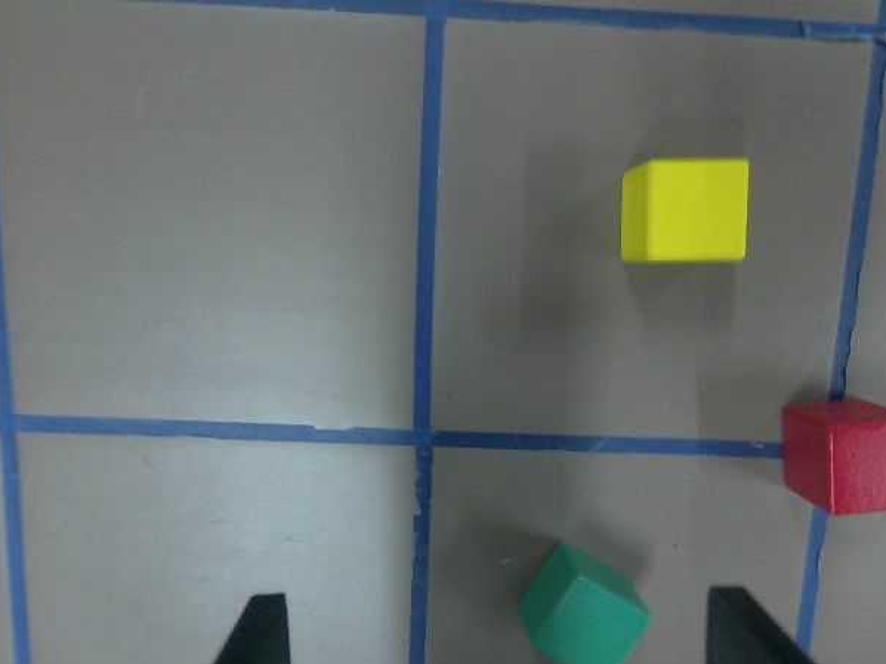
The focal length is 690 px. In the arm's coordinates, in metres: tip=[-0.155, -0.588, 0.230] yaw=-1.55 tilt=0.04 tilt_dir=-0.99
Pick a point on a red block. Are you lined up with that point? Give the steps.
Red block: at (843, 447)
Where the gripper would land: (449, 419)
Gap right in the picture ~ 0.203 m
Gap up in the picture ~ -0.012 m
Picture right, in the arm's axes = (cos(yaw), sin(yaw)) = (cos(-1.55), sin(-1.55)) = (0.021, -1.000)
Picture up, in the arm's axes = (-sin(yaw), cos(yaw)) = (1.000, 0.021)
Move = gap right * picture right + gap up * picture up = 0.203 * (0.021, -1.000) + (-0.012) * (1.000, 0.021) = (-0.008, -0.203) m
New position = tip + move = (-0.155, -0.588) + (-0.008, -0.203) = (-0.163, -0.791) m
Length of the move = sqrt((-0.008)**2 + (-0.203)**2) = 0.203 m
Lined up (within 0.02 m)? 0.203 >= 0.02, so no
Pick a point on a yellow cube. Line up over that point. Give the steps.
Yellow cube: at (682, 203)
Where the gripper would land: (449, 419)
Gap right in the picture ~ 0.113 m
Gap up in the picture ~ 0.114 m
Picture right, in the arm's axes = (cos(yaw), sin(yaw)) = (cos(-1.55), sin(-1.55)) = (0.021, -1.000)
Picture up, in the arm's axes = (-sin(yaw), cos(yaw)) = (1.000, 0.021)
Move = gap right * picture right + gap up * picture up = 0.113 * (0.021, -1.000) + 0.114 * (1.000, 0.021) = (0.116, -0.111) m
New position = tip + move = (-0.155, -0.588) + (0.116, -0.111) = (-0.039, -0.699) m
Length of the move = sqrt(0.116**2 + (-0.111)**2) = 0.161 m
Lined up already (within 0.02 m)? 0.161 >= 0.02, so no
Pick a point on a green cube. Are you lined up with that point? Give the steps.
Green cube: at (584, 612)
Where the gripper would land: (449, 419)
Gap right in the picture ~ 0.067 m
Gap up in the picture ~ -0.096 m
Picture right, in the arm's axes = (cos(yaw), sin(yaw)) = (cos(-1.55), sin(-1.55)) = (0.021, -1.000)
Picture up, in the arm's axes = (-sin(yaw), cos(yaw)) = (1.000, 0.021)
Move = gap right * picture right + gap up * picture up = 0.067 * (0.021, -1.000) + (-0.096) * (1.000, 0.021) = (-0.095, -0.069) m
New position = tip + move = (-0.155, -0.588) + (-0.095, -0.069) = (-0.250, -0.657) m
Length of the move = sqrt((-0.095)**2 + (-0.069)**2) = 0.117 m
Lined up (within 0.02 m)? 0.117 >= 0.02, so no
